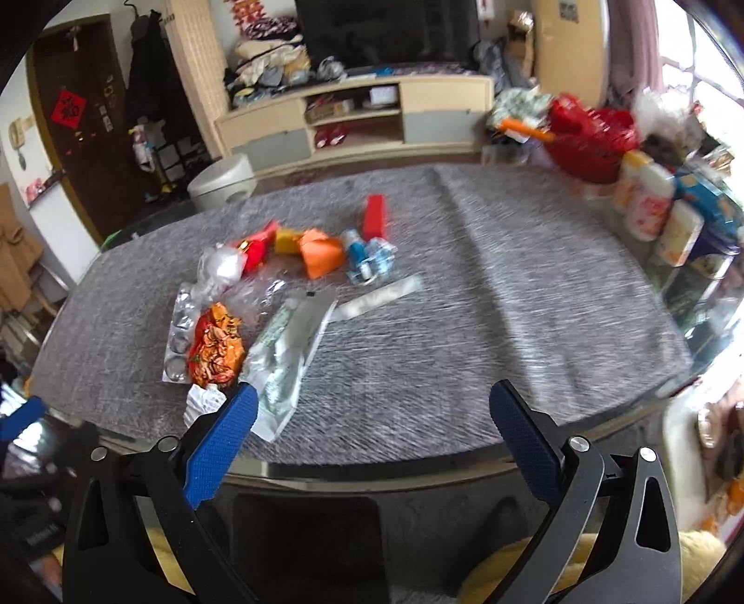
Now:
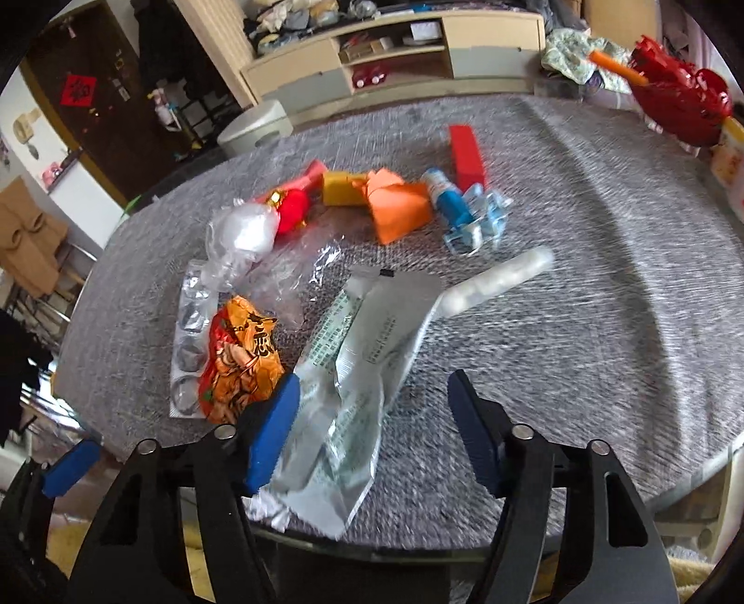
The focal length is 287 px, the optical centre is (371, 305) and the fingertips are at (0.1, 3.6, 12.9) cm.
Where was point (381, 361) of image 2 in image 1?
[303, 345]
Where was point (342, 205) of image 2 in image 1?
[287, 253]
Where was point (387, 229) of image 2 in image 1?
[314, 268]
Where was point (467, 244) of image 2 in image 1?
[364, 278]
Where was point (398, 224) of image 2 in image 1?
[321, 265]
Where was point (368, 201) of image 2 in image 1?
[302, 249]
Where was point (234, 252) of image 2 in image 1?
[215, 278]
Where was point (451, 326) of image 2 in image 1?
[349, 325]
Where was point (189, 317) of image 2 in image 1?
[181, 319]
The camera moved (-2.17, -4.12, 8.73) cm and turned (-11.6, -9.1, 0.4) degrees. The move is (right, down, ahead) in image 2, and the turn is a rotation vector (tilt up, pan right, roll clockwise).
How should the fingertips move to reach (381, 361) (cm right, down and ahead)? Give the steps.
Same point in image 1: (303, 345)
Lens distortion: small
Without the rotation = (303, 345) rotated by (11.6, 9.1, -0.4) degrees = (350, 287)
Disparity in y = 287 - 361 = -74 px
Pixels from centre = 287 - 305 = -18 px
Depth = (focal length · move down - pixels from centre · move ahead) / disparity = (287 · (-4.12) - (-18) · 8.73) / (-74) = (-1182.44 - (-157.14)) / (-74) = -1025.3 / (-74) = 13.9 cm
Right of the camera = (x - centre x) · depth / focal length = (381 - 371) · 13.9 / 287 = 0.5 cm
Down from the camera = (y - centre y) · depth / focal length = (361 - 305) · 13.9 / 287 = 2.7 cm
From the fingertips = (right, down, depth) - fingertips = (0.5, 2.7, 13.9) - (0.1, 3.6, 12.9) = (0.4, -0.9, 1.0) cm
Between the fingers? maybe
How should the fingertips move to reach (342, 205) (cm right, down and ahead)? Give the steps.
Same point in image 1: (287, 253)
Lens distortion: too large to triangulate
Estimated depth ≈ 19.0 cm
Right of the camera ≈ -2.0 cm
Down from the camera ≈ -7.0 cm
From the fingertips = (right, down, depth) - fingertips = (-2.0, -7.0, 19.0) - (0.1, 3.6, 12.9) = (-2.1, -10.6, 6.1) cm
Between the fingers? no
